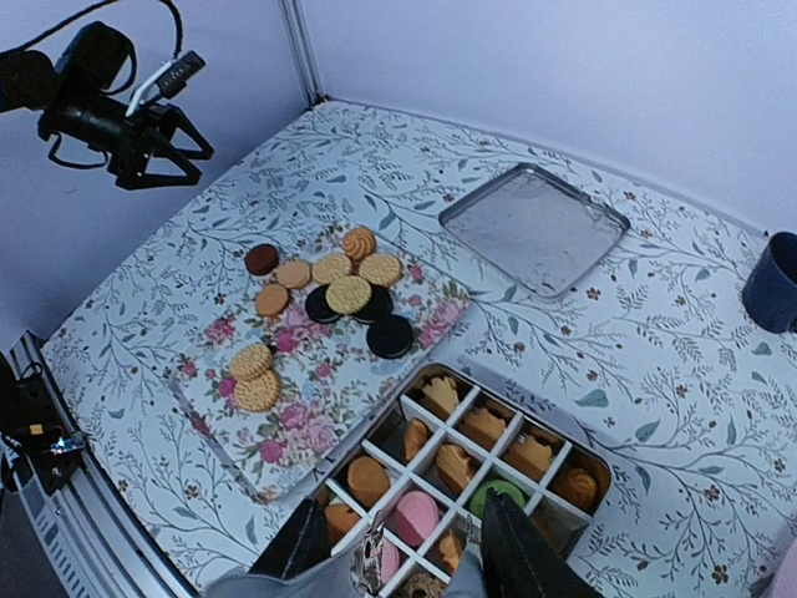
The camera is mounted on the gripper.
Of the two objects the floral tray at column 336, row 380 and the pink cookie at column 416, row 510, the farther one from the fingertips is the floral tray.
In image coordinates, the golden cookie at column 380, row 268 lies on the following side of the gripper: left.
In terms of distance from the viewer, the golden cookie at column 380, row 268 is, compared with the pink cookie at column 416, row 510, farther.
